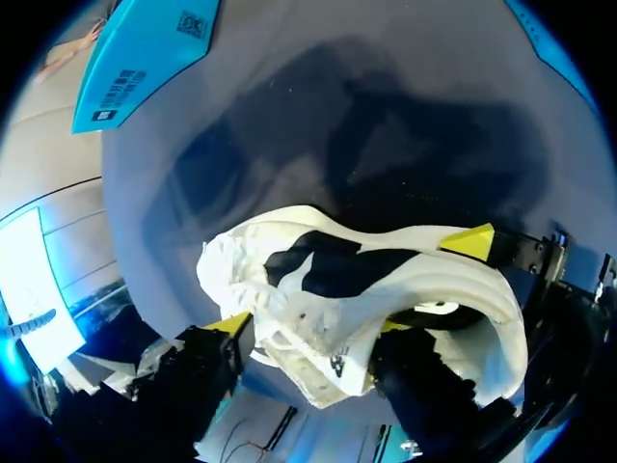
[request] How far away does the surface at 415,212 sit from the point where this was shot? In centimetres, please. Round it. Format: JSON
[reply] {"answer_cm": 15}
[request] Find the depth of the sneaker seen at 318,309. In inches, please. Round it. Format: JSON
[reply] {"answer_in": 4}
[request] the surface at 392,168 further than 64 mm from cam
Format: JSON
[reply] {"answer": true}
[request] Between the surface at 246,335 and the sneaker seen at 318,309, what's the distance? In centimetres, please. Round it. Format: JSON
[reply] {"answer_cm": 4}
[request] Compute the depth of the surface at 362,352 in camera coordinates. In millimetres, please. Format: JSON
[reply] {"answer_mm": 75}
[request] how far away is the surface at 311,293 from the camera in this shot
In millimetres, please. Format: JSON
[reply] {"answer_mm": 104}
